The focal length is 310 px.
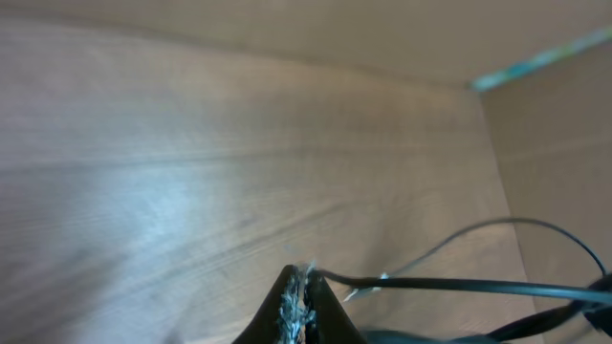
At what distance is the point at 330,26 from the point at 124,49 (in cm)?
28.0

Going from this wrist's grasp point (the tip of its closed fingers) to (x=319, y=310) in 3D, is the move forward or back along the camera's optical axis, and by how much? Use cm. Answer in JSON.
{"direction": "back", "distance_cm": 2.9}

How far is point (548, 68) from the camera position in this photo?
2.548 ft

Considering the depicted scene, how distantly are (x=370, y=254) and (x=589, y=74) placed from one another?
687mm

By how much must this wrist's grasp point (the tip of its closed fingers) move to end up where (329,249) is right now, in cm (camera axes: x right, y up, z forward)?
(3.6, -8.7, 39.1)

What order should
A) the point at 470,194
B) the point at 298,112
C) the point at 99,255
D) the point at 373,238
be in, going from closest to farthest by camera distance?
the point at 99,255 → the point at 298,112 → the point at 373,238 → the point at 470,194

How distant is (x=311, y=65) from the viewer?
54.8cm

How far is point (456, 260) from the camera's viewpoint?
2.198 ft

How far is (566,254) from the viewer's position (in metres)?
0.77

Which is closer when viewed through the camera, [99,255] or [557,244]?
[99,255]

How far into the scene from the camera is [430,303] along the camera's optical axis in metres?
0.59

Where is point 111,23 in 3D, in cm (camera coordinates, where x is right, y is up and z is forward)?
(-23.3, 17.7, 36.6)

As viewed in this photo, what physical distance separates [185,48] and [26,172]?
0.24 m

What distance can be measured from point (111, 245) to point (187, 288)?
0.315 ft

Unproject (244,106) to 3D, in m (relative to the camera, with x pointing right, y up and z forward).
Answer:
(-0.092, 0.097, 0.455)

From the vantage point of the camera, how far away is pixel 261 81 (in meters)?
0.48

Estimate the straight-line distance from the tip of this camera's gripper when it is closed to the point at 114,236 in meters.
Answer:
0.32

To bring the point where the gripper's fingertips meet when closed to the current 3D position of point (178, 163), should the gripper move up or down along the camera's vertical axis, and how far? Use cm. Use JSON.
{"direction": "up", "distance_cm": 4.4}

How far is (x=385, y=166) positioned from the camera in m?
0.60

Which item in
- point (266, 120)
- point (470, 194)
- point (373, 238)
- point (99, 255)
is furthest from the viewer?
point (470, 194)

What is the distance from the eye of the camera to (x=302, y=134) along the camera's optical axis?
1.659ft

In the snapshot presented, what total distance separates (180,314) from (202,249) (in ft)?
0.24

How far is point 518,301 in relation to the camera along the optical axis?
2.580 ft

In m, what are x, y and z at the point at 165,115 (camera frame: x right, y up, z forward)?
(-0.177, 0.072, 0.389)

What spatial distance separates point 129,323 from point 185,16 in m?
0.36

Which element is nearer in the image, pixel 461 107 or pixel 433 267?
pixel 433 267

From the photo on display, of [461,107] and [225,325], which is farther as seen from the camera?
[461,107]
